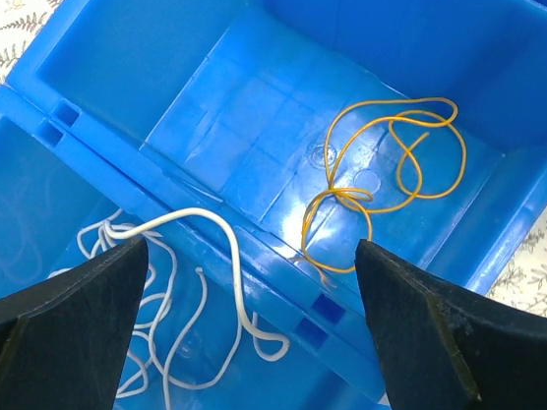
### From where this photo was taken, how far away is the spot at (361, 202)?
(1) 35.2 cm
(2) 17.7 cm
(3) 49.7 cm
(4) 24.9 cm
4

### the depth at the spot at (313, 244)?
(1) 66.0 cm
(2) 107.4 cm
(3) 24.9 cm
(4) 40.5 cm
3

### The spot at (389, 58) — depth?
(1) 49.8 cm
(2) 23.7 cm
2

